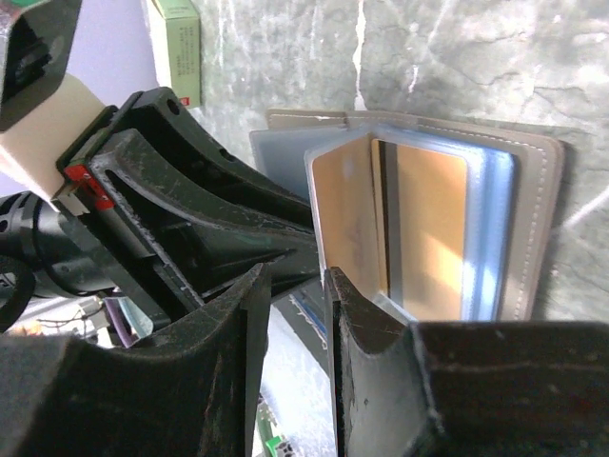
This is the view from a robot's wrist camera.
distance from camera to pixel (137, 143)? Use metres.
0.13 metres
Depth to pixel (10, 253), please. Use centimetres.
17 centimetres
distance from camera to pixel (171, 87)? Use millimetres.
389 millimetres
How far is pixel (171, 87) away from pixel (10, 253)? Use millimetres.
271 millimetres
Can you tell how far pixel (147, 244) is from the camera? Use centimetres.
15 centimetres
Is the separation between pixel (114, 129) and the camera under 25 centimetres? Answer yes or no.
yes
